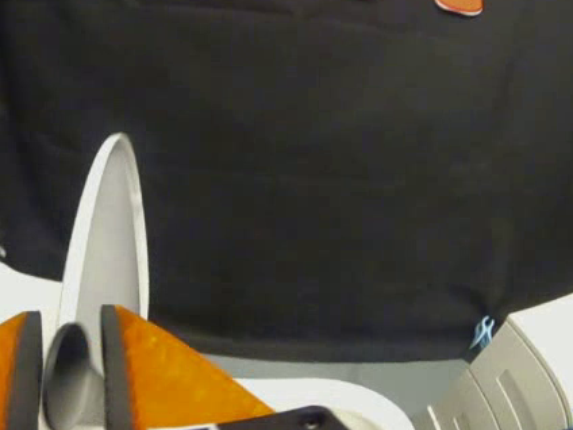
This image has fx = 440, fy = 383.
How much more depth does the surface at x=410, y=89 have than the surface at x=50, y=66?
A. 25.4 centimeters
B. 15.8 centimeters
B.
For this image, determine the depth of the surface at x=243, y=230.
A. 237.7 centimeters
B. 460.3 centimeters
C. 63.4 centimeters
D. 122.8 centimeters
D.
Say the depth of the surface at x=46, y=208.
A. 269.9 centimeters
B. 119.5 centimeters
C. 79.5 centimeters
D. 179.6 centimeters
B.
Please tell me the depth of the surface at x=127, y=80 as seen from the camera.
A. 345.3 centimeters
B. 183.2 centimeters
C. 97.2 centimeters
C.
